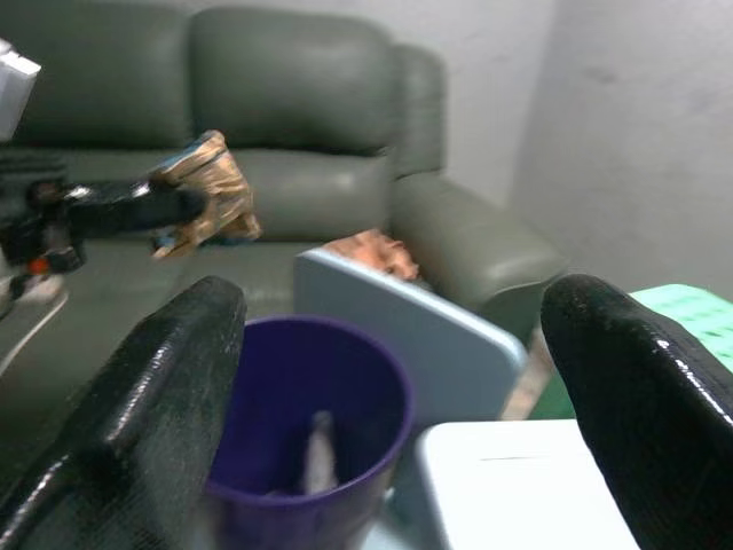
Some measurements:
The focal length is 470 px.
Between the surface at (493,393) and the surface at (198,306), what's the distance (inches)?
21.7 in
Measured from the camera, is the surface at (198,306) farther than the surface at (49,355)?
no
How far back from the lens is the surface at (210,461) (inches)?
3.2 in
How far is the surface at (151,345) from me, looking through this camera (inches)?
2.7 in
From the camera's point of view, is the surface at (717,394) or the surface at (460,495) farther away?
the surface at (460,495)
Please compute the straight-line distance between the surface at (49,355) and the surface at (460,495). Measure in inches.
33.0 in
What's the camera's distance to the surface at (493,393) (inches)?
22.7 in
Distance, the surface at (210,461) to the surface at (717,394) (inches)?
3.1 in
